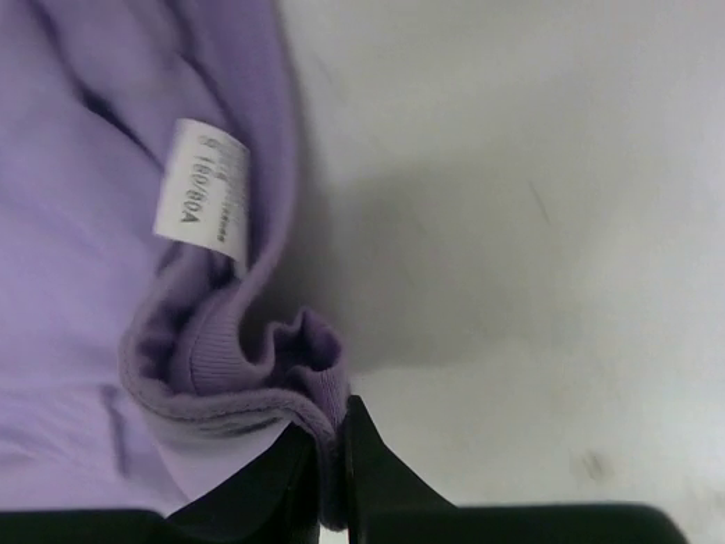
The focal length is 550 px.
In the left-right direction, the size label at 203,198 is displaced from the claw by 3 cm left.
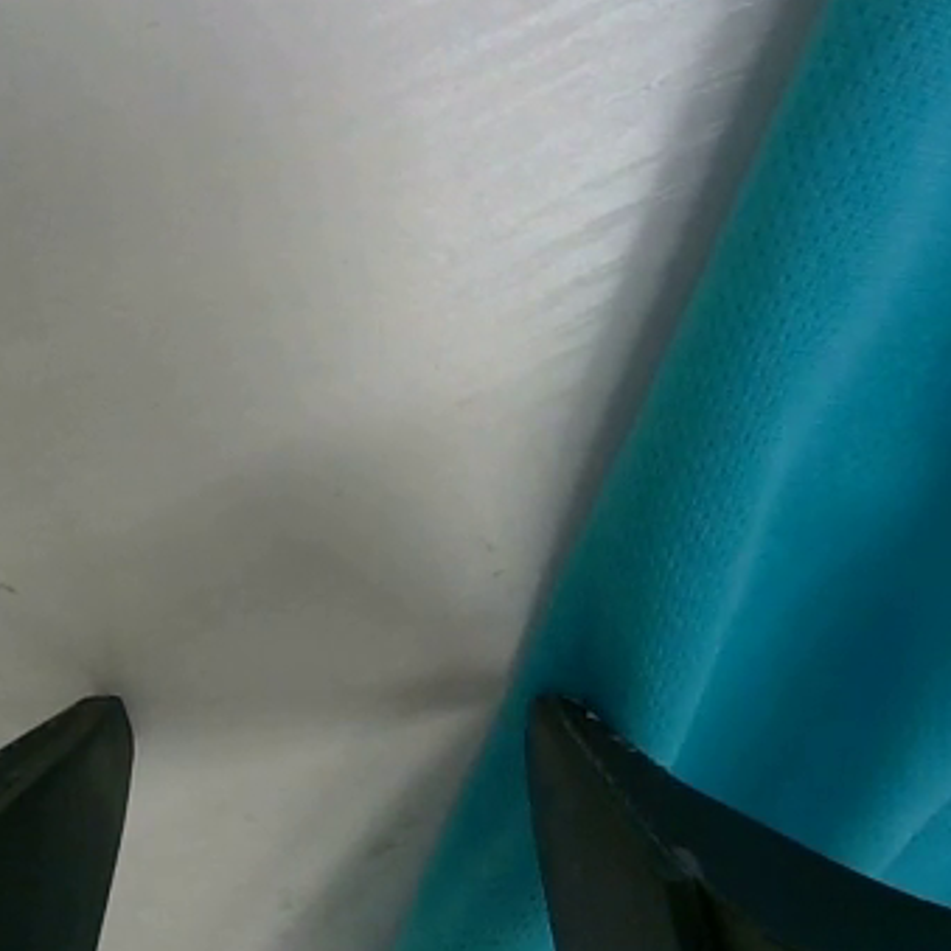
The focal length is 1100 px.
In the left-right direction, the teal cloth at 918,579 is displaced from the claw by 8 cm right.
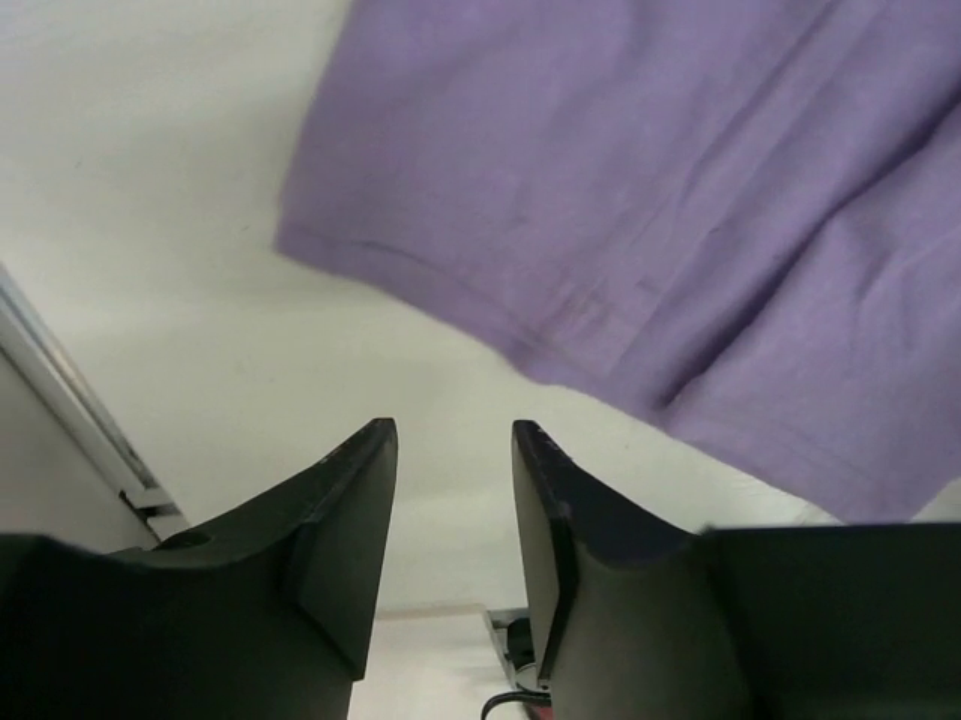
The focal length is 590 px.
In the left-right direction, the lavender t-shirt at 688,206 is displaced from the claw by 7 cm right.
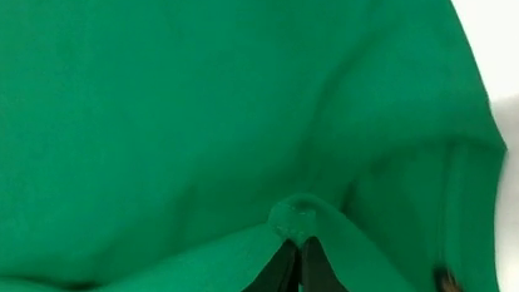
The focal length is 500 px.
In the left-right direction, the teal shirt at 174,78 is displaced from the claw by 7 cm left.
